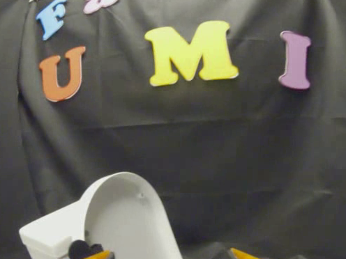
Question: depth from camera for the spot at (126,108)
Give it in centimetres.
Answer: 114 centimetres.

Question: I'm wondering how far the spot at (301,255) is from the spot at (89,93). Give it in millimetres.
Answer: 1542 millimetres.

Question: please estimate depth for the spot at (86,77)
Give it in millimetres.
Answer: 1162 millimetres.

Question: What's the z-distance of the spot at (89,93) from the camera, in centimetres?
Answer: 118 centimetres.

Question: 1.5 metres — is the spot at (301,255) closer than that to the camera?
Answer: Yes.

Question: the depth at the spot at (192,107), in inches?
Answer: 41 inches.

